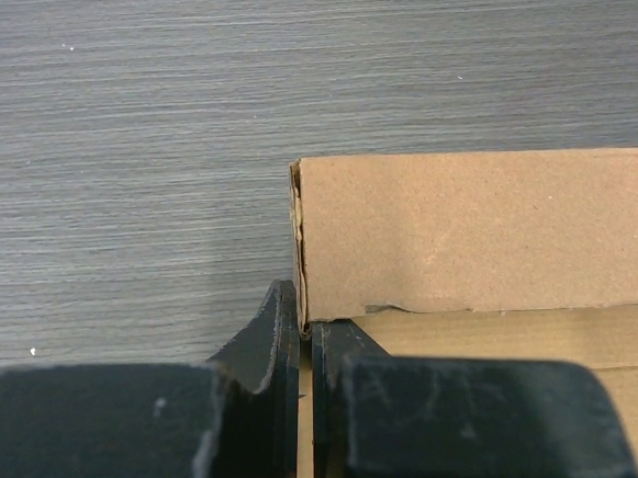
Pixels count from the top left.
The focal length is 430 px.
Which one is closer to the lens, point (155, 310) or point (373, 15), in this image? point (155, 310)
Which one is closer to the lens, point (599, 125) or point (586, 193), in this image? point (586, 193)
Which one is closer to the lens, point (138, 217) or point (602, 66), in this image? point (138, 217)
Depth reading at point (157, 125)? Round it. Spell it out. twenty-five centimetres
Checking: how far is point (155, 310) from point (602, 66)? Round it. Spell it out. twenty-nine centimetres
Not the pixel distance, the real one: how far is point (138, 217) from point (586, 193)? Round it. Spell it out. twenty centimetres
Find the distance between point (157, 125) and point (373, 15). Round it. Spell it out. fifteen centimetres
